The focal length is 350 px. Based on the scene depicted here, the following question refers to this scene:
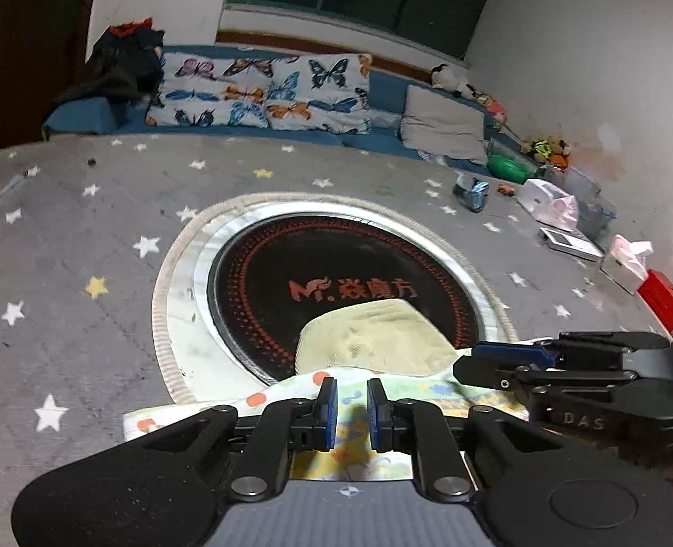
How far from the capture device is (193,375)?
19.1cm

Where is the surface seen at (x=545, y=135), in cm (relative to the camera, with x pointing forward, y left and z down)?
(192.9, -140.5, -97.4)

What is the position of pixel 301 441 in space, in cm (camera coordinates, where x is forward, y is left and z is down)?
(9.8, 1.1, 5.1)

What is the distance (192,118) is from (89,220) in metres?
1.390

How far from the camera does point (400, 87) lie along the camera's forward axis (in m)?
1.894

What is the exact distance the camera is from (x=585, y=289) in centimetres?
41.5

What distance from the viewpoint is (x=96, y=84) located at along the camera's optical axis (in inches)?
37.86

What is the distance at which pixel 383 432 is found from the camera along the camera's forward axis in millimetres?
99

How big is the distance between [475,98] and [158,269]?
8.331 feet

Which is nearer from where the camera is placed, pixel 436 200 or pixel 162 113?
pixel 436 200

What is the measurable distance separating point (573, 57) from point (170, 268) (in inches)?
103.41

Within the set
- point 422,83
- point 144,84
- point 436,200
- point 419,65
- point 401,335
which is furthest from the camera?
point 419,65

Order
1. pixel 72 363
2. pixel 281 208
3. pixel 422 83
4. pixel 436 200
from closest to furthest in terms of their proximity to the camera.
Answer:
pixel 72 363 < pixel 281 208 < pixel 436 200 < pixel 422 83

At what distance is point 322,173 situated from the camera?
1.489ft

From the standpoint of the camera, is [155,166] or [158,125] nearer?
[155,166]

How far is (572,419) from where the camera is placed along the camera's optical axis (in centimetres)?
13.2

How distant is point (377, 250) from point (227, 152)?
0.259 meters

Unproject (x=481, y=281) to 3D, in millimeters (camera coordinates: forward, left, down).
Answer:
(348, -153, 7)

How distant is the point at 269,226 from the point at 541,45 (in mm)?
2712

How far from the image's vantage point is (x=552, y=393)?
0.146 m

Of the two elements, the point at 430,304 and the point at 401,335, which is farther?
the point at 430,304

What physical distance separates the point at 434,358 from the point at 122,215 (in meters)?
0.304

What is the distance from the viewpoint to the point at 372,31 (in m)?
2.176
